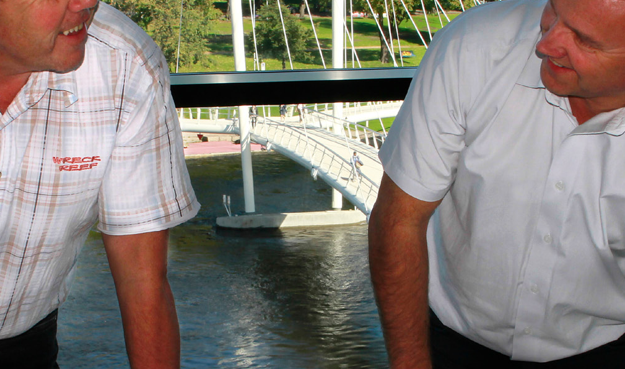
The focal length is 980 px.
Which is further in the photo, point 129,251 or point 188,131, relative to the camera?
point 188,131

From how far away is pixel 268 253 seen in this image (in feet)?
52.7

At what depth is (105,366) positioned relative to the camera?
1248cm

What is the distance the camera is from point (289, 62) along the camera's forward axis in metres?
12.9

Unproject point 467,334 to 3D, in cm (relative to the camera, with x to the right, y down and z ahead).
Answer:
(21, 21, 135)

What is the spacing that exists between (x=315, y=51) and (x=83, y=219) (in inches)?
733

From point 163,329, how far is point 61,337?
12.1 metres

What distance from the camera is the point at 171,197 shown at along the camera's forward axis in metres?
1.08

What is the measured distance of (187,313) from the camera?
14345mm

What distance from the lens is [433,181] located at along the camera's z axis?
3.92 ft

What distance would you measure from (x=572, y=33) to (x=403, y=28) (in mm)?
18573

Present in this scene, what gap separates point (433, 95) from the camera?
1.20 m

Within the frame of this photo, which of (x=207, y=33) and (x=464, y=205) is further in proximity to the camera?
(x=207, y=33)

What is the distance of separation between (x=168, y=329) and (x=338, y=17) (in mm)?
8480

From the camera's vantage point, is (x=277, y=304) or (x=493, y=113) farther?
(x=277, y=304)

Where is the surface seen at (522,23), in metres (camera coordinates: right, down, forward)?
(0.26, -0.20, 1.22)

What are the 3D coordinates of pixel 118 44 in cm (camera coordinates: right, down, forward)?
(-21, -15, 106)

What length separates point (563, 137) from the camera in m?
1.18

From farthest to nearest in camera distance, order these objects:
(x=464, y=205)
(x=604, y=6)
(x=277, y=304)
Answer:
(x=277, y=304)
(x=464, y=205)
(x=604, y=6)

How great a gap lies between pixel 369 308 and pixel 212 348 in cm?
251

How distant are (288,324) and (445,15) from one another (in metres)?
5.84

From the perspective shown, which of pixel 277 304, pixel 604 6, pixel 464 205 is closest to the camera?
pixel 604 6

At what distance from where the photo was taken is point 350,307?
1439 cm
